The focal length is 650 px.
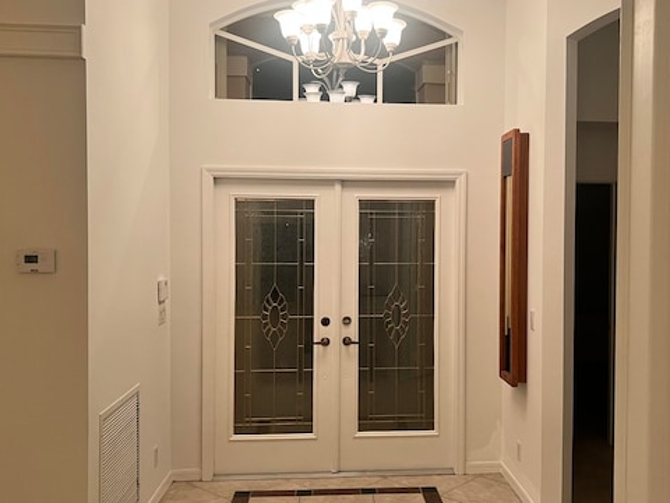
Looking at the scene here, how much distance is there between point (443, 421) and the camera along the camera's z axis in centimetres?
457

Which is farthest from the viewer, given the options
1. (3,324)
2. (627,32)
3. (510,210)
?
(510,210)

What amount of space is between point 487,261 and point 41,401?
2887 millimetres

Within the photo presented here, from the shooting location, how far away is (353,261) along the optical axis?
4551 millimetres

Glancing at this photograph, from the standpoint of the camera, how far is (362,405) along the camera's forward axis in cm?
460

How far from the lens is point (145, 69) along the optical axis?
3.89 metres

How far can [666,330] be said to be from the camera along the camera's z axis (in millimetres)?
1165

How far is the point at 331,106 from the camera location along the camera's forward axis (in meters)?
4.43

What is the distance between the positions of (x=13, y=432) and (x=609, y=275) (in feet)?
13.9

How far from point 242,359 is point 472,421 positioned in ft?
5.45

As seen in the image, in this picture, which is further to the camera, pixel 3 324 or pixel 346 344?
pixel 346 344

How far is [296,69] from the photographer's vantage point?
454cm

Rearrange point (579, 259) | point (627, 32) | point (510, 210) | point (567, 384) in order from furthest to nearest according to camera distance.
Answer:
1. point (579, 259)
2. point (510, 210)
3. point (567, 384)
4. point (627, 32)

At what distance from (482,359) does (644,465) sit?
3.37 metres

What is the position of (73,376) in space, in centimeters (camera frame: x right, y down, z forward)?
(-111, 53, 286)

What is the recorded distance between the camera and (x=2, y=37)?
280cm

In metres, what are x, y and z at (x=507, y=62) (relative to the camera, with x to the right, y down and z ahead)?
(1.19, -1.31, 4.46)

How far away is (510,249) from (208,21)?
250cm

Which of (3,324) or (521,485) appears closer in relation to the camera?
(3,324)

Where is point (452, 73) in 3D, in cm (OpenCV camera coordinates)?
(84, -126, 461)

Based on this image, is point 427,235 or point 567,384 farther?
point 427,235

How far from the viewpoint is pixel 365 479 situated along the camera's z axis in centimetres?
446

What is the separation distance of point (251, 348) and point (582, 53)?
2.98 metres
